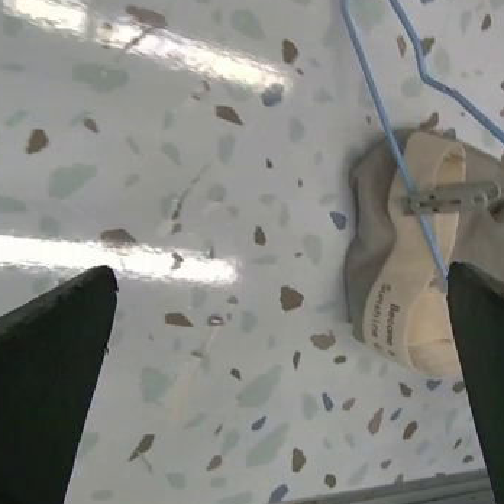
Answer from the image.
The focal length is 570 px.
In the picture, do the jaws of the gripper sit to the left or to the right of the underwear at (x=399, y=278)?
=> left
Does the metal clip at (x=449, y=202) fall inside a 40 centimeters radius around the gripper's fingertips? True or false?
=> true
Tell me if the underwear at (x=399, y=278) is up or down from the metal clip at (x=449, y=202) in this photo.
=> down
